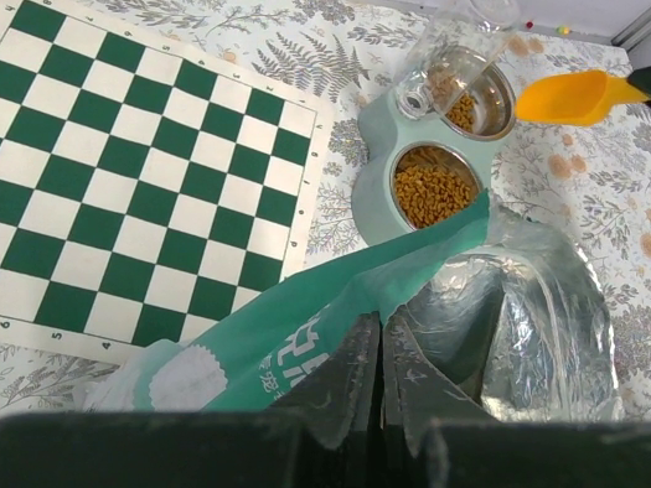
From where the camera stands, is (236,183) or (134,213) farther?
(236,183)

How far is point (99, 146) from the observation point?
519 mm

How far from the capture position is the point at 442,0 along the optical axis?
0.752 meters

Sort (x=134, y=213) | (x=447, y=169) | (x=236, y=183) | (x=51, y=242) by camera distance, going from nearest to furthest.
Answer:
(x=51, y=242), (x=134, y=213), (x=236, y=183), (x=447, y=169)

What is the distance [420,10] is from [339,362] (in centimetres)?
73.5

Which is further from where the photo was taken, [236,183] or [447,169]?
[447,169]

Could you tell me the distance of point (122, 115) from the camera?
536 mm

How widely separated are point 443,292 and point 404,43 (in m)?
0.593

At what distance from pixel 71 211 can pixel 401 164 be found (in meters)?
0.320

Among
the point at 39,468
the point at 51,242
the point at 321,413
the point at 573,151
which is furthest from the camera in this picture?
the point at 573,151

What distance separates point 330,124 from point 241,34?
141mm

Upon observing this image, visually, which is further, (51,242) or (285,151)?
(285,151)

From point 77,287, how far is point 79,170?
109 mm

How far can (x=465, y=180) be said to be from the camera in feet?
1.968

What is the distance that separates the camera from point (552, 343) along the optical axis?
194 millimetres

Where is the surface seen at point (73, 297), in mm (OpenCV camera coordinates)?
(-206, 45, 465)

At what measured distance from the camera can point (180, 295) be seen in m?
0.493

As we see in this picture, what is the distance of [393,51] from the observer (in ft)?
2.253

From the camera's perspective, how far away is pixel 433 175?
1.969 feet

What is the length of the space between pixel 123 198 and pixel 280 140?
0.558 feet

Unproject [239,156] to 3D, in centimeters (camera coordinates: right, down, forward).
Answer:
(-8.5, -8.9, 56.2)

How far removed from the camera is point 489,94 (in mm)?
668

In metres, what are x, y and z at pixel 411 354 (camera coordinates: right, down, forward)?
(0.018, 0.023, 0.109)
